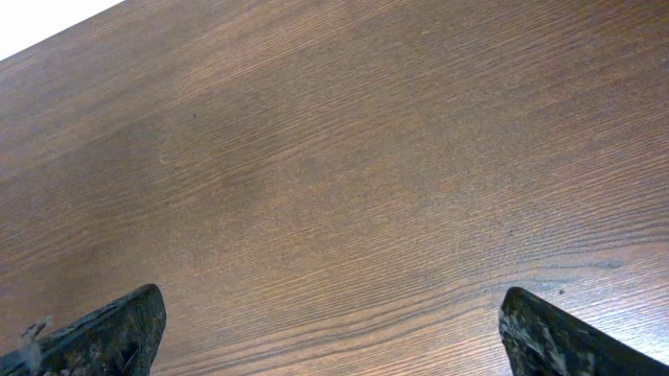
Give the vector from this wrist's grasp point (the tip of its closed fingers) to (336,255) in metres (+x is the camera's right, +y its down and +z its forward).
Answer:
(0.004, 0.024, 0.195)

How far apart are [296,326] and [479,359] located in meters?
0.146

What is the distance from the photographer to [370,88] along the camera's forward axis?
30.8 cm

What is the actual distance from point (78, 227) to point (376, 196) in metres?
0.301

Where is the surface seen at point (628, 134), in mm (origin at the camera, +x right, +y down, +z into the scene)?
(233, -41, 264)

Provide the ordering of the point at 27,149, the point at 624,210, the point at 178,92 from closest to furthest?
the point at 624,210 → the point at 178,92 → the point at 27,149

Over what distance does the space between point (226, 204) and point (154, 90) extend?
14.9 centimetres

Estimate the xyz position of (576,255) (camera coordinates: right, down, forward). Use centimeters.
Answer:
(18.7, 5.3, 25.7)

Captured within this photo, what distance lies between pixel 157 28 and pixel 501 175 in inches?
14.71

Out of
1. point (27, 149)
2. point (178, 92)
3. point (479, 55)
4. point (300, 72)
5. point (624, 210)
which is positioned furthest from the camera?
point (27, 149)

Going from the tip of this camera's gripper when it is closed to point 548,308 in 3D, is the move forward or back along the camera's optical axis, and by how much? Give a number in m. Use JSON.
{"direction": "back", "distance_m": 0.017}

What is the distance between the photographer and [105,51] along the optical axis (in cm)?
37.0

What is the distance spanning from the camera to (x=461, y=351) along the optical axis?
26.1 centimetres

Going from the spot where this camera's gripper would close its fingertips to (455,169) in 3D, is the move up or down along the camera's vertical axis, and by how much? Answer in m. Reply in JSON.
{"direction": "up", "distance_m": 0.049}

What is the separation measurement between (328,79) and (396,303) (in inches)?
8.13

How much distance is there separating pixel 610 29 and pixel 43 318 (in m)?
0.580

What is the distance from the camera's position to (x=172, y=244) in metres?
0.318

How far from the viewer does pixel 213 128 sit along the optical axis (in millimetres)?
330

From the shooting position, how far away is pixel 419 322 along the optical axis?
27.0 cm

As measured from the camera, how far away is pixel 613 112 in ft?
0.880

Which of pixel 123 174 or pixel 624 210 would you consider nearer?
pixel 624 210

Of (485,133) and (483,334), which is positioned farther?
(485,133)

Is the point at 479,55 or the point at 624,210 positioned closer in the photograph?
the point at 624,210

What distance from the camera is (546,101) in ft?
0.914

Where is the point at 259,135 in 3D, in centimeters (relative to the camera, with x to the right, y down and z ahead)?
(-6.8, -4.8, 32.0)

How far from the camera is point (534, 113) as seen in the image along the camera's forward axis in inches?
10.98

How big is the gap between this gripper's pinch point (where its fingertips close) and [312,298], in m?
0.203
